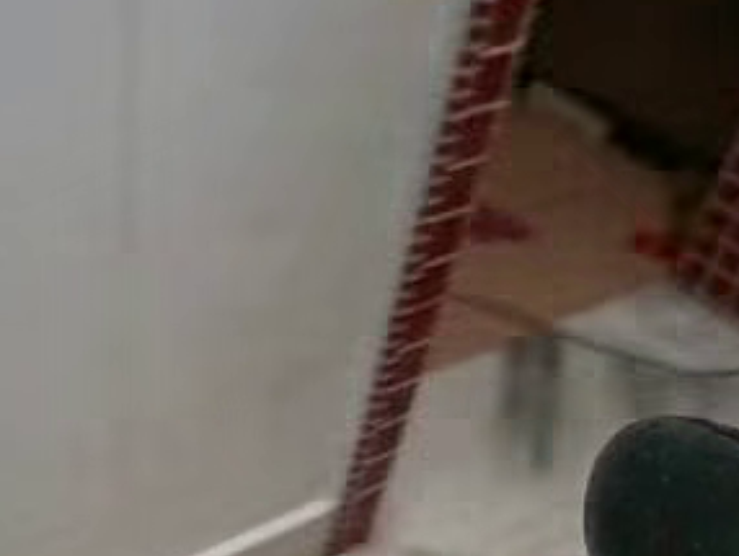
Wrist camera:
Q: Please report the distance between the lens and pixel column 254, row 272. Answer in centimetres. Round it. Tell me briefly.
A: Looking through the camera, pixel column 254, row 272 is about 85 cm away.
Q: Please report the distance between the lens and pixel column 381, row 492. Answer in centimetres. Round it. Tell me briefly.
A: Looking through the camera, pixel column 381, row 492 is about 114 cm away.
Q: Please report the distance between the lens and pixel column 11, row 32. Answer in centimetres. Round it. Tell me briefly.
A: Looking through the camera, pixel column 11, row 32 is about 59 cm away.
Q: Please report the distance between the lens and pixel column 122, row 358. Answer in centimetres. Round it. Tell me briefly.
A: Looking through the camera, pixel column 122, row 358 is about 79 cm away.
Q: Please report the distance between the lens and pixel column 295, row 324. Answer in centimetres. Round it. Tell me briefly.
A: Looking through the camera, pixel column 295, row 324 is about 91 cm away.
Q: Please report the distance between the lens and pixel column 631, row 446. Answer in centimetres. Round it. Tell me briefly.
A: Looking through the camera, pixel column 631, row 446 is about 10 cm away.
